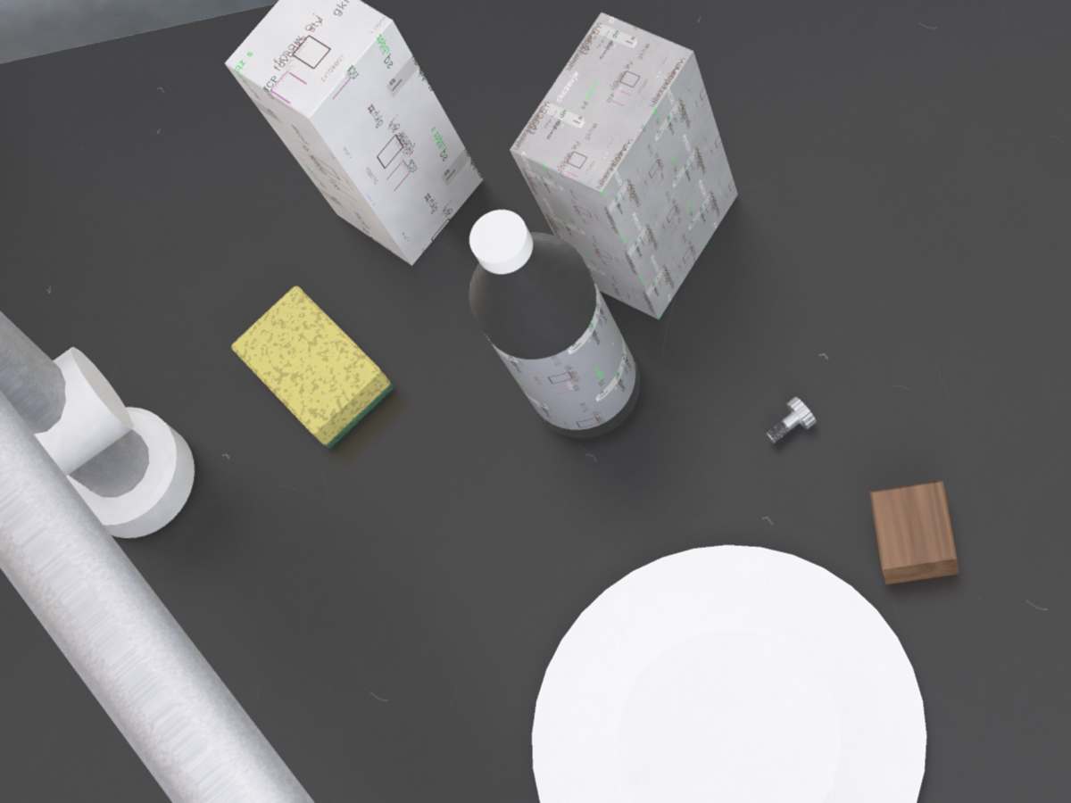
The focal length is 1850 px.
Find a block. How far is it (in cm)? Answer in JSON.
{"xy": [914, 533], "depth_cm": 101.4}
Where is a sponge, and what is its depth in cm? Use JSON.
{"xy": [312, 367], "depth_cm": 114.8}
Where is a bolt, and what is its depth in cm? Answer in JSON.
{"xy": [792, 419], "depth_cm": 107.6}
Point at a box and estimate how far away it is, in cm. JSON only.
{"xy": [629, 162], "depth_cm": 99.7}
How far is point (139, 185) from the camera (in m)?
1.268
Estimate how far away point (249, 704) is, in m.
1.108
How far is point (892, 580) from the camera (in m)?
1.033
